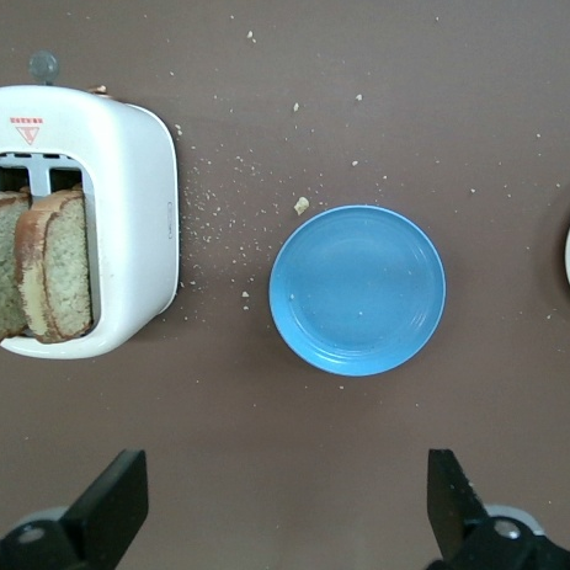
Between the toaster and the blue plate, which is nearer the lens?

toaster

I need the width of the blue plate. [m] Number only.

0.198

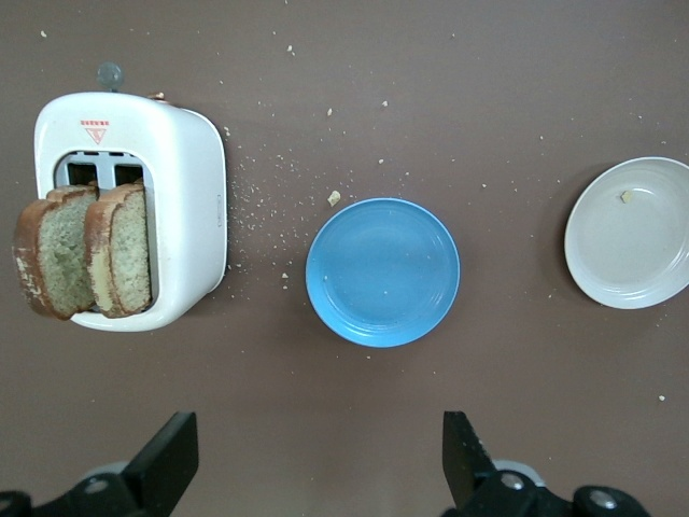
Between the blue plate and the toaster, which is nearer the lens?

toaster

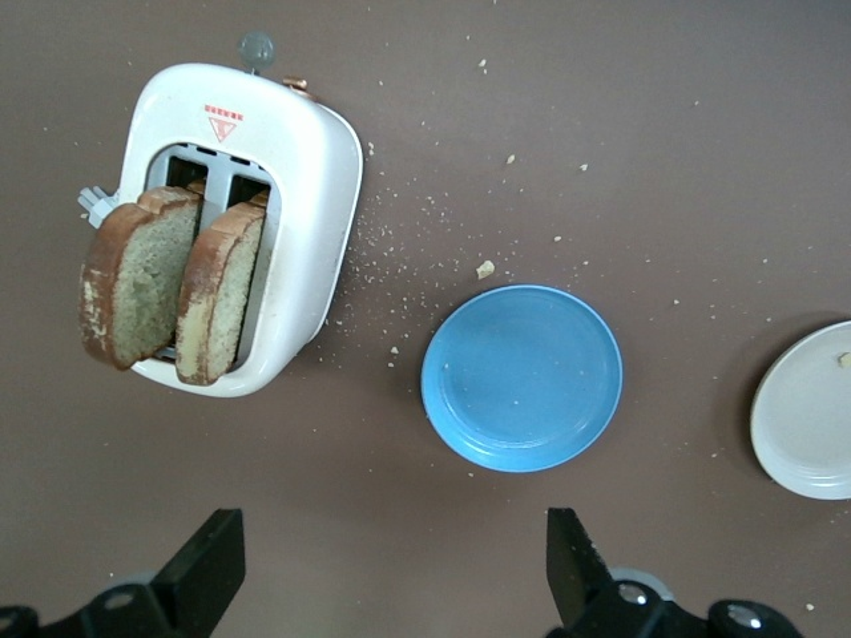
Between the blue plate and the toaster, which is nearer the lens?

toaster

